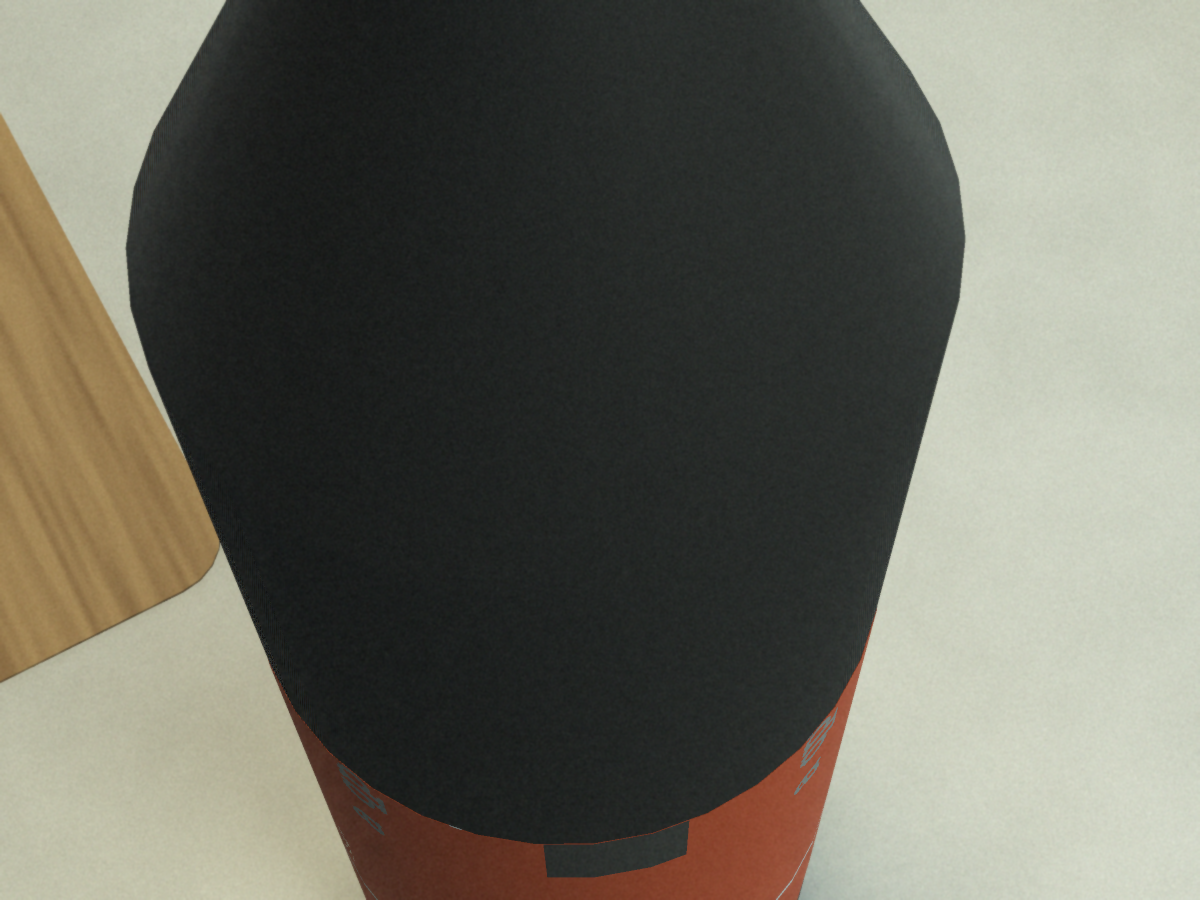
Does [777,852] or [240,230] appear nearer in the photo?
[240,230]

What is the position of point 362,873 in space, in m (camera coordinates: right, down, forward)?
(-0.039, 0.070, 0.326)

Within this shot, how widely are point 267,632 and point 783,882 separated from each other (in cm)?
12.3

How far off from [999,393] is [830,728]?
0.211 metres

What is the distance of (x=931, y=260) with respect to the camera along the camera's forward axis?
196mm

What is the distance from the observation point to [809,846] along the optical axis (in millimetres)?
335

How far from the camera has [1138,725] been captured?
42.5 centimetres

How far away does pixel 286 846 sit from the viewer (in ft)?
1.361

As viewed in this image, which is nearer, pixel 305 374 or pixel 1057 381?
pixel 305 374

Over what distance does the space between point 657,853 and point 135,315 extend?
0.107 m

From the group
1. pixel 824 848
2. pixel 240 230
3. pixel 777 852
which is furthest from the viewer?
pixel 824 848

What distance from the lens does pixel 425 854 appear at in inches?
10.77

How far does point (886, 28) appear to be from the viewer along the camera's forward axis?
51.9 cm

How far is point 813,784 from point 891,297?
118mm

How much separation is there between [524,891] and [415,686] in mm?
71

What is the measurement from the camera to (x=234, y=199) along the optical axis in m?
0.180

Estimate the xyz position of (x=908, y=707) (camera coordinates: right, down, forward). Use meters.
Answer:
(0.067, 0.056, 0.428)

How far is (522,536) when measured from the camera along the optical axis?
18.3cm

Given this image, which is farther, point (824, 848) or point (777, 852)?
point (824, 848)

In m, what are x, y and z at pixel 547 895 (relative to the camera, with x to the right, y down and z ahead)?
(-0.007, 0.062, 0.275)

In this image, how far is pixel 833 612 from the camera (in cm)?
22.4

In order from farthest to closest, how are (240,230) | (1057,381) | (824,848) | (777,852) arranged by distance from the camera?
(1057,381) → (824,848) → (777,852) → (240,230)
